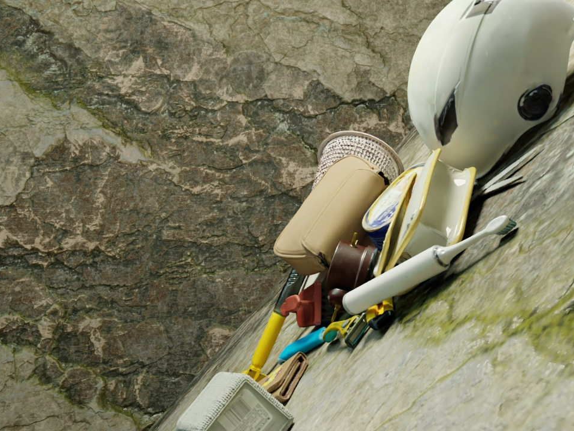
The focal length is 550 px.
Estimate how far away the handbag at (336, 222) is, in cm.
85.2
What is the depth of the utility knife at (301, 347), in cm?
81.7
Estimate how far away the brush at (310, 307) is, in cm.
86.0
